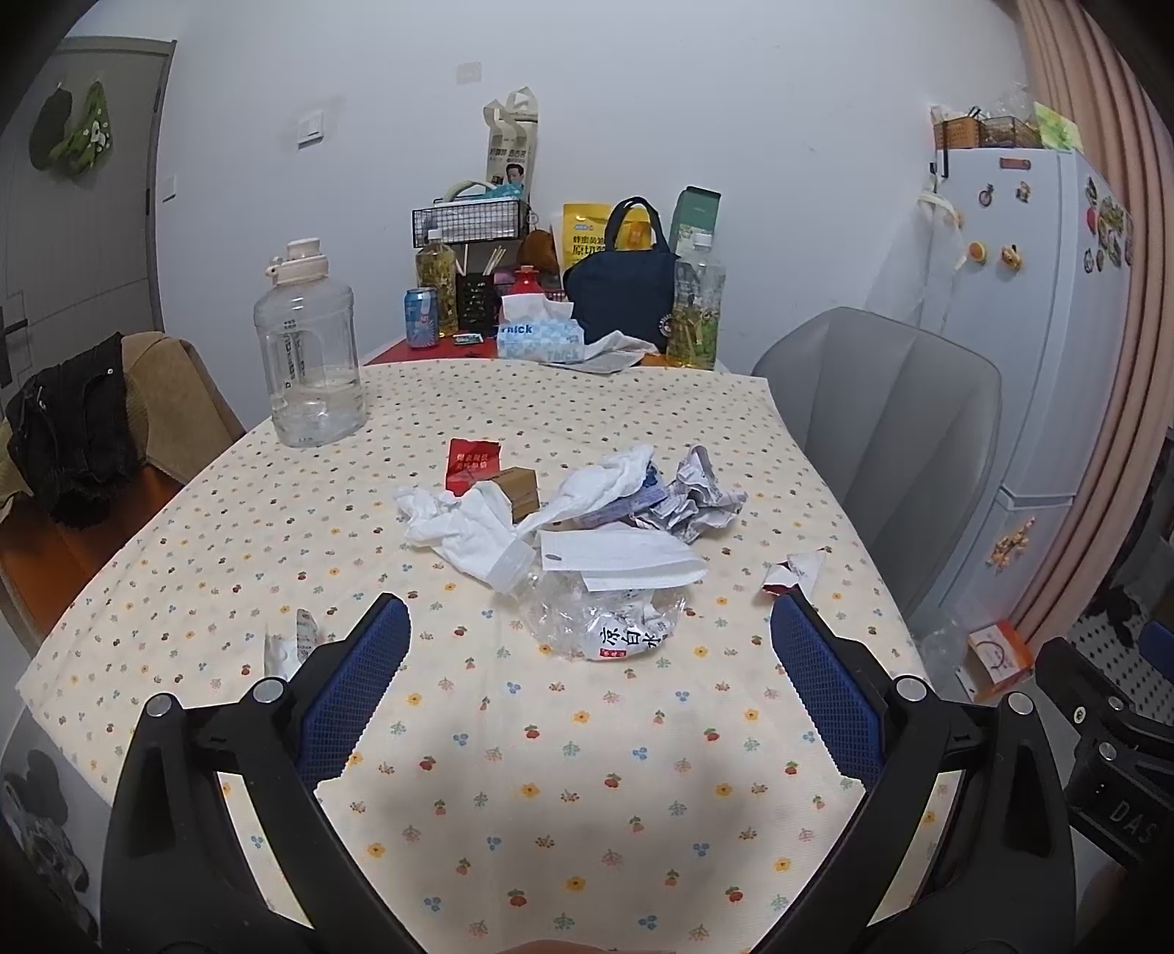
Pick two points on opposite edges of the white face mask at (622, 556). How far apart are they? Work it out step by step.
Physical size ≈ 8.9 cm
Edge pixels: (541, 559), (695, 554)
Size in pixels = √((695 - 541)² + (559 - 554)²) = 154 px
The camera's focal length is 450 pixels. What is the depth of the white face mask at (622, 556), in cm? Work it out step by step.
Distance from the camera = focal length × physical size / size in pixels = 450 × 8.9 / 154 = 26.0 cm
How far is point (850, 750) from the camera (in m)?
0.062
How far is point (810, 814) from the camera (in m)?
0.146
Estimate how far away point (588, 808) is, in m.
0.159
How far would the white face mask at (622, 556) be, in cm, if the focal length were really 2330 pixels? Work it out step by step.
Distance from the camera = focal length × physical size / size in pixels = 2330 × 8.9 / 154 = 134.7 cm
